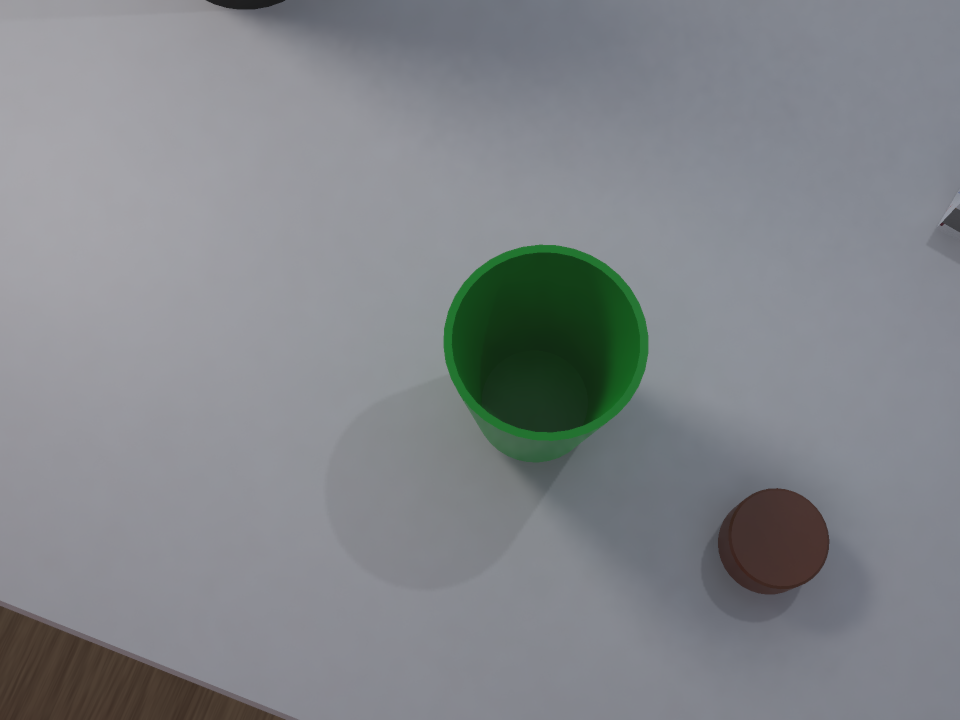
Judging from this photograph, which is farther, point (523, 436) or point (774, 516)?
point (774, 516)

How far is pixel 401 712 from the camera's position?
48.3 cm

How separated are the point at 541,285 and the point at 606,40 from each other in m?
0.163

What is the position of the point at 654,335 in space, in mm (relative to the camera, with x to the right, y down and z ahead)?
(76, -11, 527)

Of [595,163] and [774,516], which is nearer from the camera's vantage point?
[774,516]

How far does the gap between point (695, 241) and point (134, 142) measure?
0.257 metres

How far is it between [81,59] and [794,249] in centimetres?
33.8

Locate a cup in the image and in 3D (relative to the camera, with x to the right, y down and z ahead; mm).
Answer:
(544,349), at (28, -4, 519)

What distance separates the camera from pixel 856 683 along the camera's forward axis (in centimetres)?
48.6

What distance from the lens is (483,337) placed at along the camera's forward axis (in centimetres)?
48.2

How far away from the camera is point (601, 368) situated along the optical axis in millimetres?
488

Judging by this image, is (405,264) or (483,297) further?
(405,264)

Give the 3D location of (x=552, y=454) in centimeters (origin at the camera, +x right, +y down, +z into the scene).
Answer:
(2.9, 3.7, 47.9)

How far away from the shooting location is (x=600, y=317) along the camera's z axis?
46.6cm

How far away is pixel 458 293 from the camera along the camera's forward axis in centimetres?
43.6

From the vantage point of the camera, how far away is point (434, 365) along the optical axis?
0.523 meters

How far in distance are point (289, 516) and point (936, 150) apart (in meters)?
0.331

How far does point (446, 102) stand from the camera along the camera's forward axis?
55.8cm
